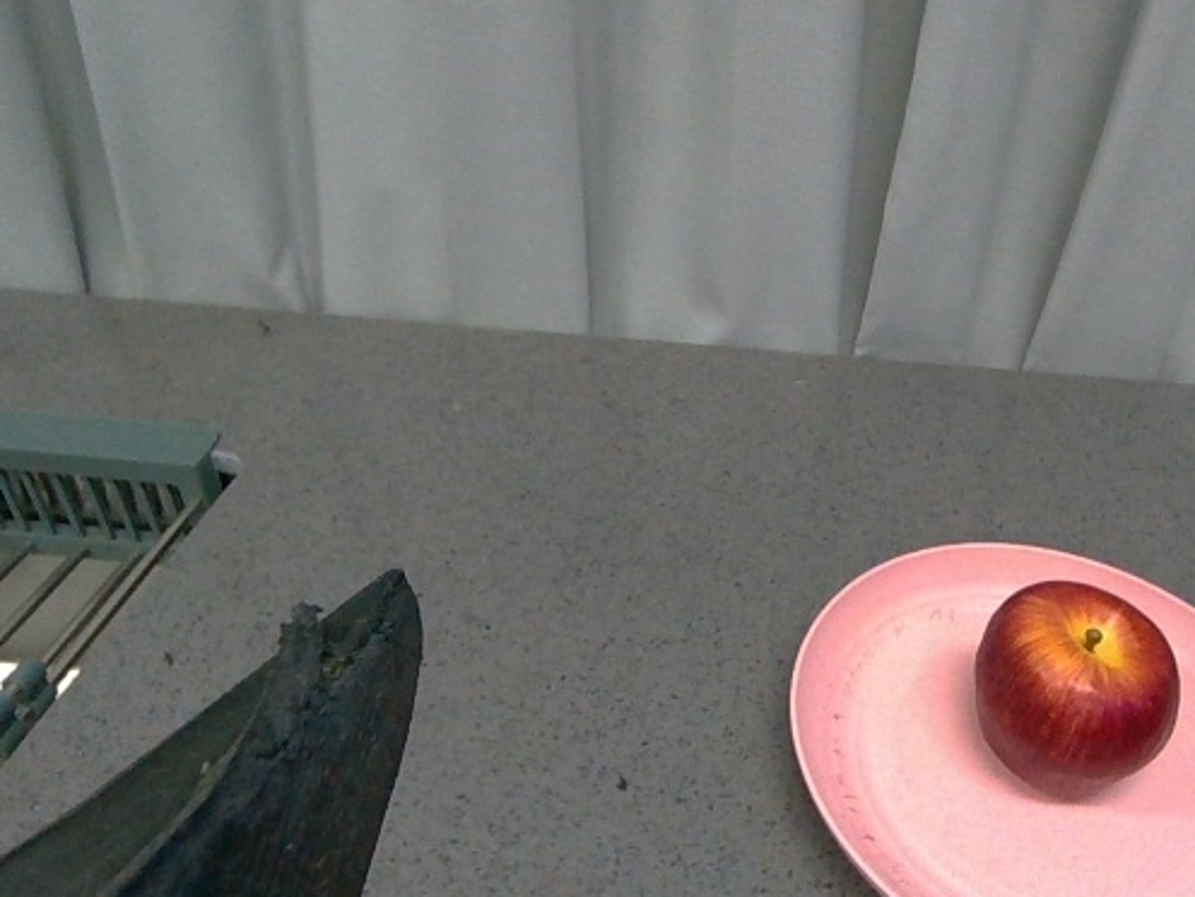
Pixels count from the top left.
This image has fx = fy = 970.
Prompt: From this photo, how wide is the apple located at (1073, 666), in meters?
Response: 0.078 m

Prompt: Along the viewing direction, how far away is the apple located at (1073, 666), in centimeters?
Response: 37.5 cm

